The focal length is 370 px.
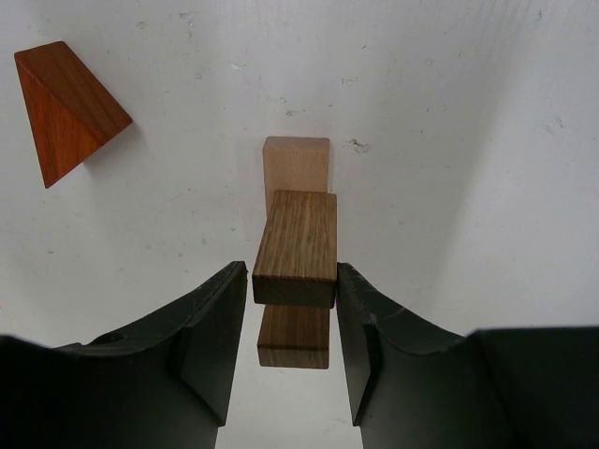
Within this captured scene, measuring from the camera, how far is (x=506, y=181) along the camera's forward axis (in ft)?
0.584

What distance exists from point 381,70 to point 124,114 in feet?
0.389

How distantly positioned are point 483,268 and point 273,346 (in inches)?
5.35

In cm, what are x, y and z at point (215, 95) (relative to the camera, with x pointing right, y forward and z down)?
(-3.9, 16.4, -6.0)

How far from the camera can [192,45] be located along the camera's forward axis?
15.2cm

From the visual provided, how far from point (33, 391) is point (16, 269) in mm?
258

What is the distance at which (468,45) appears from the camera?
14.5 centimetres

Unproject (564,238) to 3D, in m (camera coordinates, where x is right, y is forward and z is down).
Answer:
(0.142, 0.196, 0.004)

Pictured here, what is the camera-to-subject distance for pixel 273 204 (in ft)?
0.542

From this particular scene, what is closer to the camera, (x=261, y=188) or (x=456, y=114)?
(x=456, y=114)

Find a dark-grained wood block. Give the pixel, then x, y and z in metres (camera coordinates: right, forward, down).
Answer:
(298, 246), at (-0.002, 0.143, 0.006)

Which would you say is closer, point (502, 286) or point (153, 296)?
point (502, 286)

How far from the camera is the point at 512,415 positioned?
0.101 feet

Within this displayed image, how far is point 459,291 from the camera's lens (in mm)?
223

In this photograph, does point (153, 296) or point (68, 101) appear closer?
point (68, 101)

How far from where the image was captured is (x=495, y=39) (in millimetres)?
143

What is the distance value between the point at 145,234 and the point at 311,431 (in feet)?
0.809

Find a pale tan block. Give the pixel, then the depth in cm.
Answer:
(297, 164), 16.5 cm

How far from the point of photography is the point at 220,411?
0.107 meters
